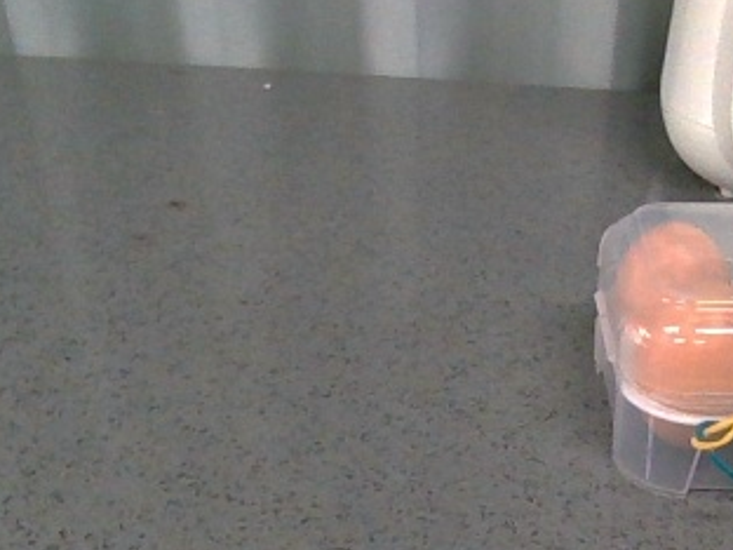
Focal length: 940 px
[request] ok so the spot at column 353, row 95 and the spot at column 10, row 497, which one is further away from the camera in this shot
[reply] the spot at column 353, row 95
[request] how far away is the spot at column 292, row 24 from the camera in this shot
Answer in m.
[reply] 0.775 meters
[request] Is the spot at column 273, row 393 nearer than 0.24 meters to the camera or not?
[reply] no
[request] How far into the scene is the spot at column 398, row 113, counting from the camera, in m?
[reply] 0.685 meters
